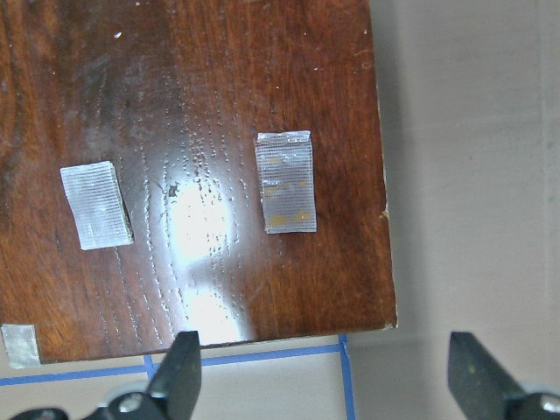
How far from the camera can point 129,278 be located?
0.869 ft

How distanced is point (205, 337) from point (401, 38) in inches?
13.65

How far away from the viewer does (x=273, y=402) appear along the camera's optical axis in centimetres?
51.6

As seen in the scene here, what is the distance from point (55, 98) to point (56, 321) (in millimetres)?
145

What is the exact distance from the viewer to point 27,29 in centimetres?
24.2

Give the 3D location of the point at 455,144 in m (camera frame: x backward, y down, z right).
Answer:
(-0.441, -0.070, 0.181)

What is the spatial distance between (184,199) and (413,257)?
30.6cm

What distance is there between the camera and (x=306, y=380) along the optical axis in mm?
508

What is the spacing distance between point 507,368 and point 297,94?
44.9 cm

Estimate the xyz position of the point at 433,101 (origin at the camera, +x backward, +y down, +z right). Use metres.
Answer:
(-0.433, -0.114, 0.155)

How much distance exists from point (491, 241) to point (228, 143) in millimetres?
351

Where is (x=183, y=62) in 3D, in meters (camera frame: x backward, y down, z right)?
(-0.241, -0.087, -0.061)

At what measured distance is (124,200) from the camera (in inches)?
10.06

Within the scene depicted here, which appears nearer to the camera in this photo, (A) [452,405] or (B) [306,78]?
(B) [306,78]

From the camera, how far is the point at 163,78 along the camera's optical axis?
0.243 m

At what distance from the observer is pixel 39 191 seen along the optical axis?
10.12 inches

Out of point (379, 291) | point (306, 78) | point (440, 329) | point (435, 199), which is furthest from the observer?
point (440, 329)

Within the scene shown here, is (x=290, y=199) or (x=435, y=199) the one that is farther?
(x=435, y=199)

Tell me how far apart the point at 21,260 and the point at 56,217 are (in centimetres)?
3.9

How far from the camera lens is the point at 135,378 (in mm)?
504

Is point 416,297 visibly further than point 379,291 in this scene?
Yes

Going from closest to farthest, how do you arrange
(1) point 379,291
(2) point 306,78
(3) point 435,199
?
(2) point 306,78 < (1) point 379,291 < (3) point 435,199

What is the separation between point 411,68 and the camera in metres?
0.427
